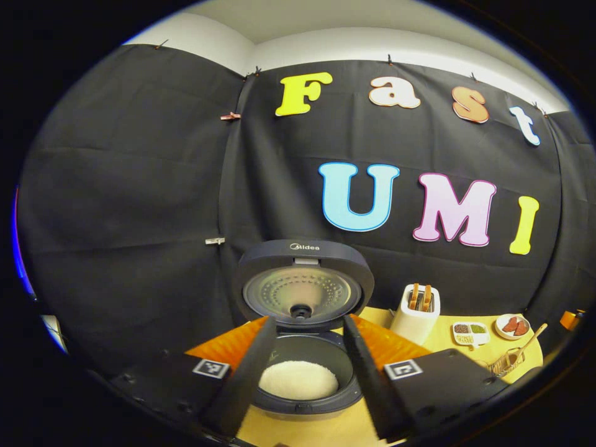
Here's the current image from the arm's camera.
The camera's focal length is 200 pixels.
- pixel [326, 167] distance from viewpoint: 0.83 m.
- camera range to pixel [398, 346]: 0.08 m.
- depth of pixel [190, 111]: 0.70 m.
- pixel [290, 329] distance from viewpoint: 0.35 m.
- pixel [307, 225] observed depth: 0.87 m.
